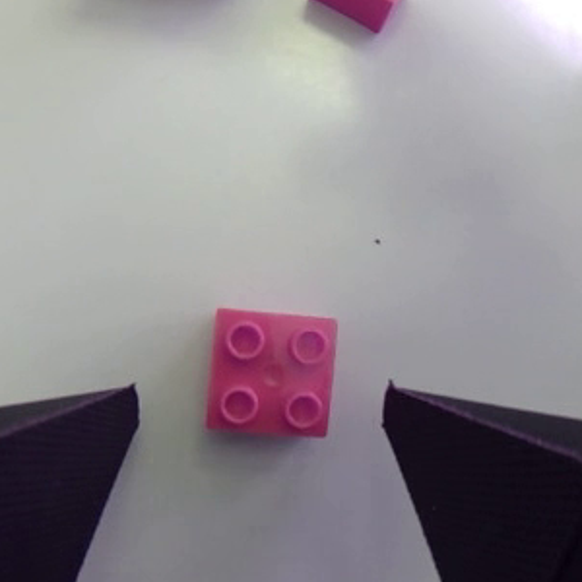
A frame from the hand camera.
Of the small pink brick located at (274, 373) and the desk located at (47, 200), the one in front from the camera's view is the small pink brick.
